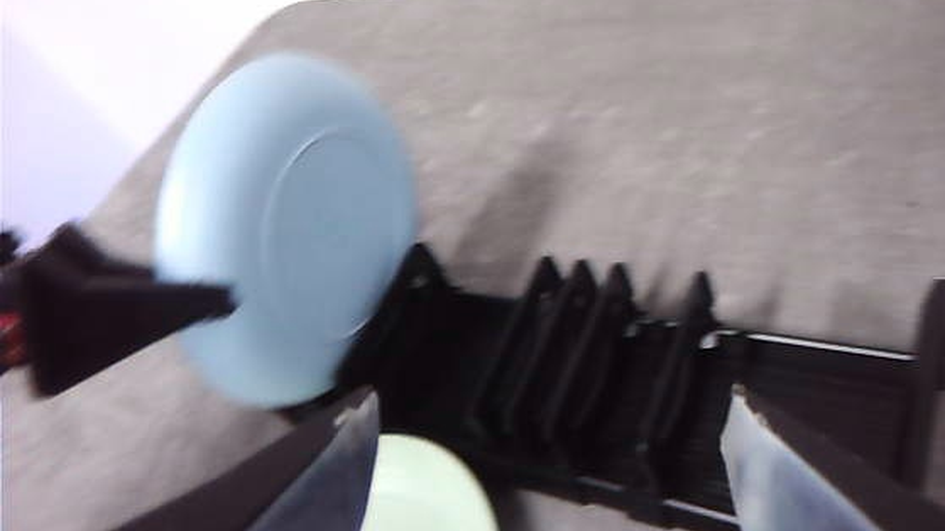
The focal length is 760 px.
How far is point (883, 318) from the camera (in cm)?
42.6
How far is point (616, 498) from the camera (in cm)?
39.9
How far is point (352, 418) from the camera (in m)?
0.11
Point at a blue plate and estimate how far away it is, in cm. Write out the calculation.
Pixel: (288, 202)
Edge pixels: (197, 366), (357, 81)
Apparent span = sqrt((357 - 197)^2 + (366 - 81)^2) = 327 px
True span ≈ 17.6 cm
Distance from the camera = focal length * true span / apparent span = 760 * 17.6 / 327 = 40.9 cm
